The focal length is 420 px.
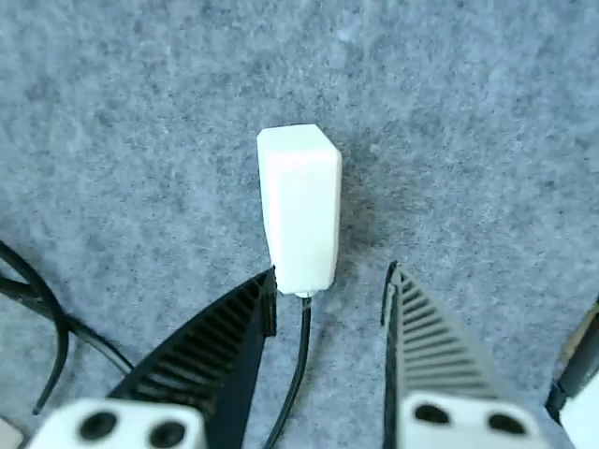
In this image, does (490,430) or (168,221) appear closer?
(490,430)

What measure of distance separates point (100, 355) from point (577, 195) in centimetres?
20.2

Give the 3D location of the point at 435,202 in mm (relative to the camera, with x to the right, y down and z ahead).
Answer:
(48, -8, 148)

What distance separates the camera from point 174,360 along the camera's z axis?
92mm

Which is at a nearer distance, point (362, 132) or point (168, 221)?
point (362, 132)

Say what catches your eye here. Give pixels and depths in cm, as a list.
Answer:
- white outlet socket (299, 200): 11.7 cm

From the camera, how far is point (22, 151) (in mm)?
154

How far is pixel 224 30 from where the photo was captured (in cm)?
13.1

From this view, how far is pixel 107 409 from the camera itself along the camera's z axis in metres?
0.075

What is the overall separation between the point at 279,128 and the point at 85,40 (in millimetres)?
68

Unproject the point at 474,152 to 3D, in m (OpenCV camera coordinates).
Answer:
(0.058, -0.024, 0.140)

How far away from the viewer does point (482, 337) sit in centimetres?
17.0

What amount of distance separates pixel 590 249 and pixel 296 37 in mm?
124

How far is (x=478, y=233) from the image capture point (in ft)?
0.496

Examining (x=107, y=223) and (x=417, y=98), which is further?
(x=107, y=223)

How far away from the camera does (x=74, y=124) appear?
0.148 m

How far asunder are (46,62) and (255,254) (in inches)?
3.80

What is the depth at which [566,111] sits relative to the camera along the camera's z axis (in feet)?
0.430
